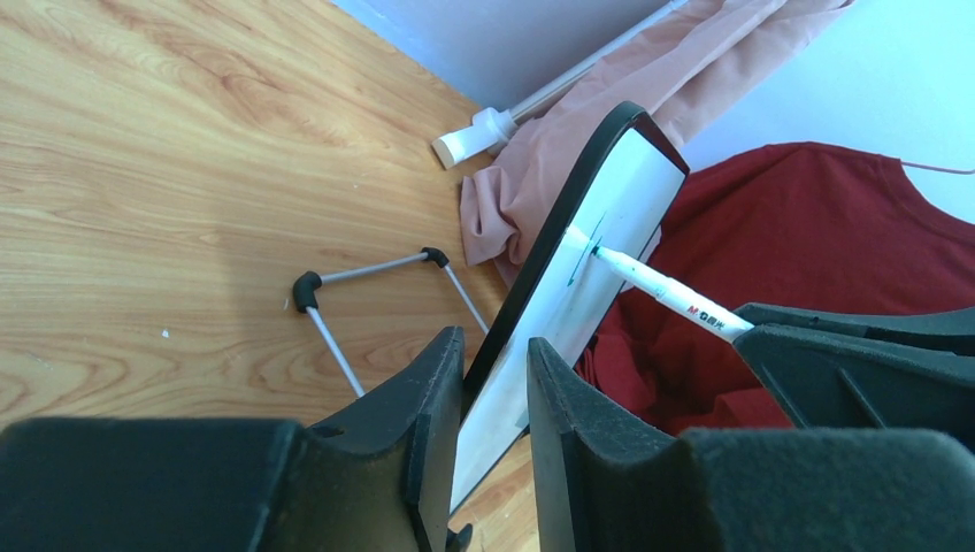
Query: How far left or right of the fingertips is the white marker near (675, 296) in centimetres? Digits only. Positive means right.
Result: 6.5
Query: What is the remaining forward travel for the fingers to reach the white marker near (675, 296) in centimetres? Digits only.
Result: 3.2
